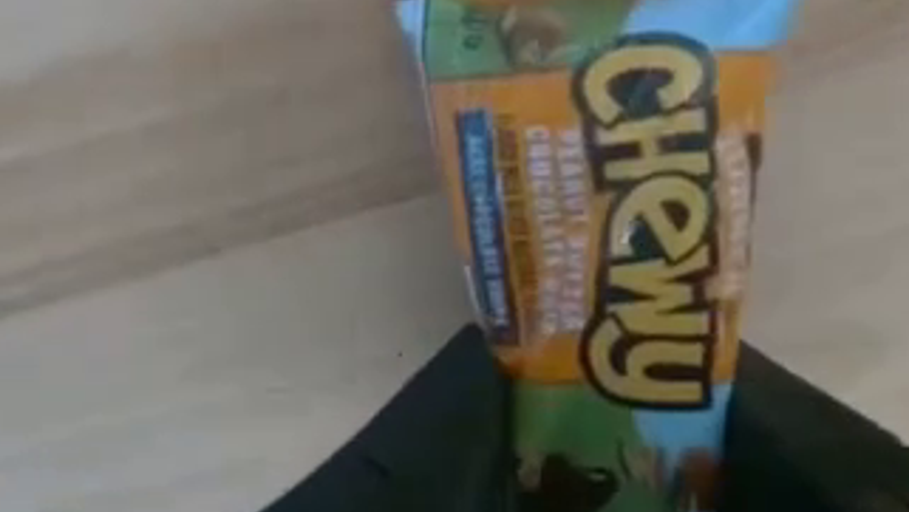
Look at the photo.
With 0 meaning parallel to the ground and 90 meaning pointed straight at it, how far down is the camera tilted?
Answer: 69°
